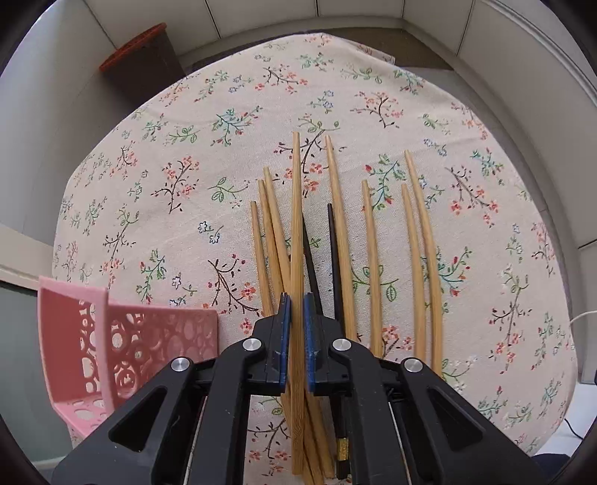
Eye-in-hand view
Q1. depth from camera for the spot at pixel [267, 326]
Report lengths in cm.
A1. About 9.2 cm.

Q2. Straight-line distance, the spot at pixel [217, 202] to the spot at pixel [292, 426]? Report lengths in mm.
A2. Approximately 172 mm.

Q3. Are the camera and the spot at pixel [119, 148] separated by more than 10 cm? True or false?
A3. true

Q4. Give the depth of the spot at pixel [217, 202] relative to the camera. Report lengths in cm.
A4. Roughly 17.2 cm.

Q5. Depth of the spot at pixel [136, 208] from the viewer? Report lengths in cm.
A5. Roughly 18.2 cm.

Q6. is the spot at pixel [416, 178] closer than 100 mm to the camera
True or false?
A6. false

